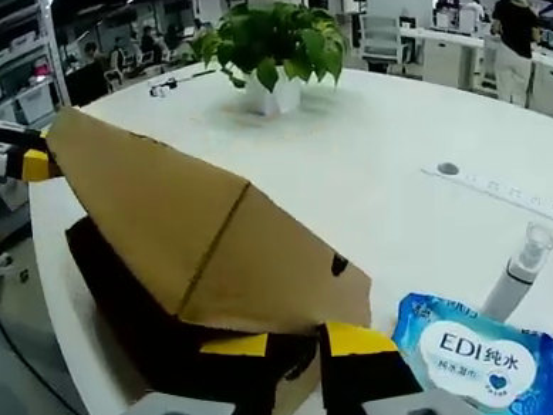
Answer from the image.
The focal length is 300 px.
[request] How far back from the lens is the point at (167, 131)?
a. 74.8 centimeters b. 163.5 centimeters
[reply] a.
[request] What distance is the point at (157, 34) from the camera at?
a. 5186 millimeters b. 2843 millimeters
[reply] a.
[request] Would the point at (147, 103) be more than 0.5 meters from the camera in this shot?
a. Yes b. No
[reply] a.
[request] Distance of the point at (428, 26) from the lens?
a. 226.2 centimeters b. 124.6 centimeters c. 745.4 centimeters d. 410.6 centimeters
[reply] d.
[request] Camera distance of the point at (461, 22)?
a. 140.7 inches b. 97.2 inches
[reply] a.
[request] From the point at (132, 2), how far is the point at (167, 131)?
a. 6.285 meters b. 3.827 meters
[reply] a.
